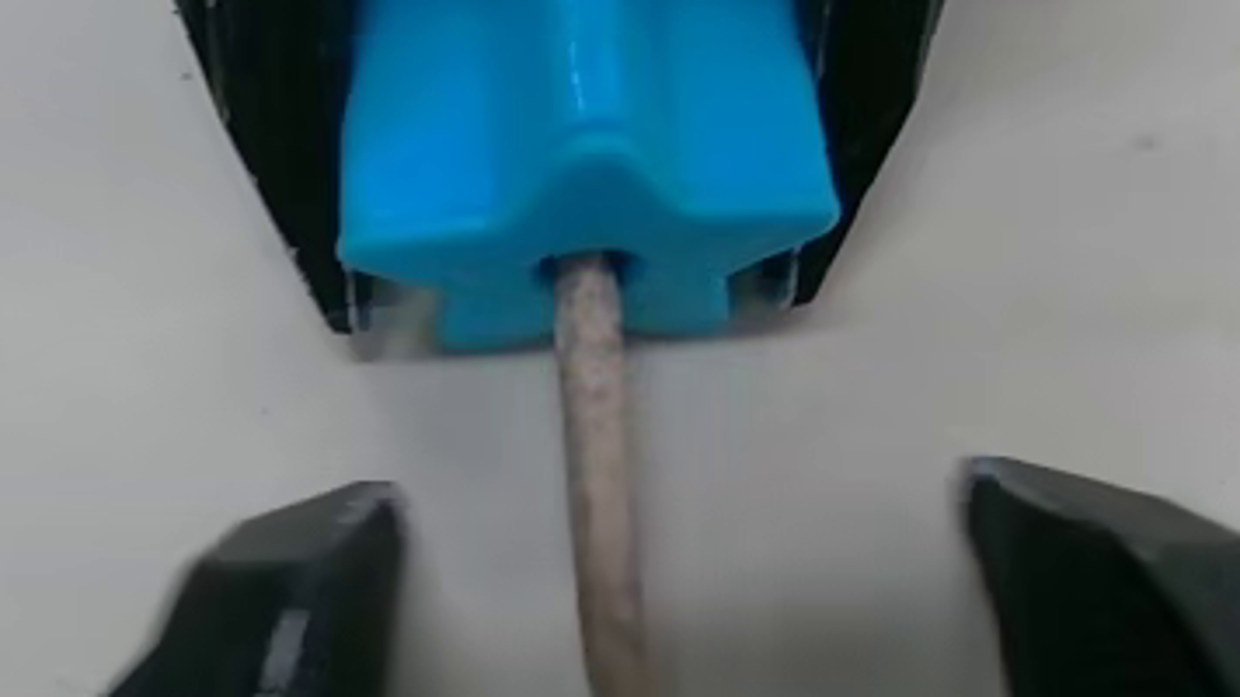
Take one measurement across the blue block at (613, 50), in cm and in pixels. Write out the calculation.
Real size ≈ 3.0 cm
Endpoints: (352, 68), (800, 38)
Size in pixels = sqrt((800 - 352)^2 + (68 - 38)^2) = 449 px
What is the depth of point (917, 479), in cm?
10.2
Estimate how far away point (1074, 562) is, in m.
0.08
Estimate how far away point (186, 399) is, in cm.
10.5
